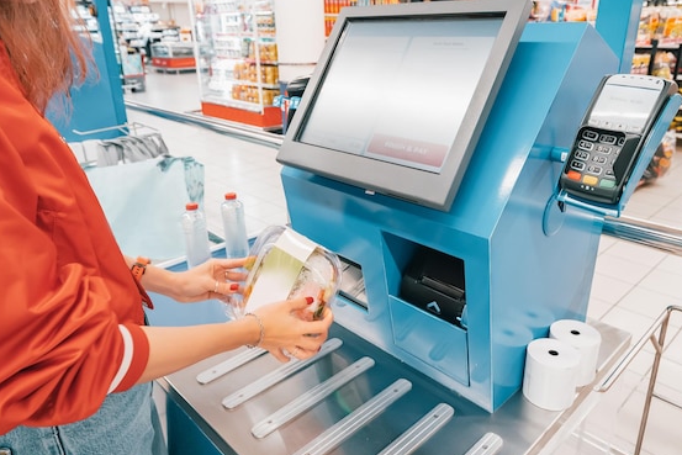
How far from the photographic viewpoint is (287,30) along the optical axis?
642 cm

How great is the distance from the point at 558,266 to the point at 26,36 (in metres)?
1.04

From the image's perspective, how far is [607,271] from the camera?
3.99m

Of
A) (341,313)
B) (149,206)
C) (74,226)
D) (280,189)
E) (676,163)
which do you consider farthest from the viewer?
(676,163)

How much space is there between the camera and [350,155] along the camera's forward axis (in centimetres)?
101

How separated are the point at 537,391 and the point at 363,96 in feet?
2.24

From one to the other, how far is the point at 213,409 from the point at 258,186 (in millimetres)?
4951

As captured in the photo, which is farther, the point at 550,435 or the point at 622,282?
the point at 622,282

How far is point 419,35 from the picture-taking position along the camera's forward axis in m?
1.00

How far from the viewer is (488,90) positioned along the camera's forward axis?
85cm

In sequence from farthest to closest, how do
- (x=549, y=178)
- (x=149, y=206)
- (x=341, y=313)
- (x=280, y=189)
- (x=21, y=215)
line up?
(x=280, y=189)
(x=149, y=206)
(x=341, y=313)
(x=549, y=178)
(x=21, y=215)

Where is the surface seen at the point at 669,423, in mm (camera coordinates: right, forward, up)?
(1541, 2425, -920)

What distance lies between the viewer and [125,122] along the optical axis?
3681mm

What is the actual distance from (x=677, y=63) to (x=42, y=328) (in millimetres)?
9110

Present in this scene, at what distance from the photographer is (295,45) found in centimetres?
647

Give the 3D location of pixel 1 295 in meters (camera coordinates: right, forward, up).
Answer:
(-0.36, 0.54, -0.07)

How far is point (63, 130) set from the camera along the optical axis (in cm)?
339

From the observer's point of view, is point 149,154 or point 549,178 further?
point 149,154

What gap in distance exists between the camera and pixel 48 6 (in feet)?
2.86

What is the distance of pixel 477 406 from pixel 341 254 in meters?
0.42

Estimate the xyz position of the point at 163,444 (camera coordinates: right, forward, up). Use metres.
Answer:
(-0.40, 1.14, -0.49)

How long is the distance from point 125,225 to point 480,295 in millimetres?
1745

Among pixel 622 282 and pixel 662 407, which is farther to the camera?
pixel 622 282
